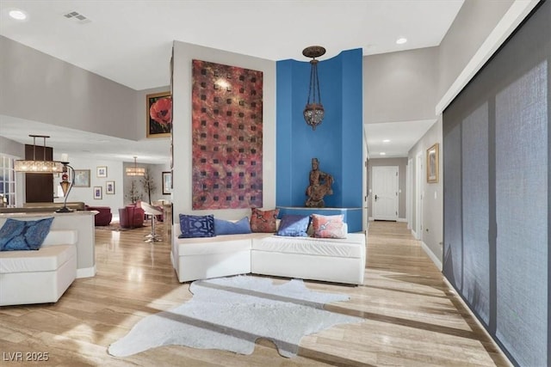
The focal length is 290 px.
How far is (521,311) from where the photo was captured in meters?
1.90

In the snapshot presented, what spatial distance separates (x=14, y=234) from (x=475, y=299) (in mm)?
4990

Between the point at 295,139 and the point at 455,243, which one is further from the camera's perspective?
the point at 295,139

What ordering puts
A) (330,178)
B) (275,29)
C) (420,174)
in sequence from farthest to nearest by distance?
(420,174) → (330,178) → (275,29)

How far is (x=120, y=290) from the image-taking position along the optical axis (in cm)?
343

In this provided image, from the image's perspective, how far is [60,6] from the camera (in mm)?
3467

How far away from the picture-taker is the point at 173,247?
14.7ft

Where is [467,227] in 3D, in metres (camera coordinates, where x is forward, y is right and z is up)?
(3.00, 2.00, -0.46)

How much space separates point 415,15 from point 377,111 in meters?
1.52

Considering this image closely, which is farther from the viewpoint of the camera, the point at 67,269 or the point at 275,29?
the point at 275,29

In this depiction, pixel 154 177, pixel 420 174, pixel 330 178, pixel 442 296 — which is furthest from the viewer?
pixel 154 177

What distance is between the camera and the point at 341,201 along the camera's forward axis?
5047mm

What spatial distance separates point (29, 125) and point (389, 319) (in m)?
5.97

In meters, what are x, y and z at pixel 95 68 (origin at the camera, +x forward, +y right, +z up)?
(5.29, -3.30, 2.12)

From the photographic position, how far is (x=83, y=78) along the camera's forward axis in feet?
17.3

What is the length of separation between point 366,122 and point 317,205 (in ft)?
5.52

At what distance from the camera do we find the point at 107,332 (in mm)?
2467

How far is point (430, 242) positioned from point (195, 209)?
4121 millimetres

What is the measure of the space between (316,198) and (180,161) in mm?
2340

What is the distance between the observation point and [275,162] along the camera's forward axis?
5180 mm

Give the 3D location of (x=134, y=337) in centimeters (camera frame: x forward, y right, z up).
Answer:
(237, -116, -127)

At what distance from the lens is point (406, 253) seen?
17.3ft

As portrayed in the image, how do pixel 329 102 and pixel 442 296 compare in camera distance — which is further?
pixel 329 102
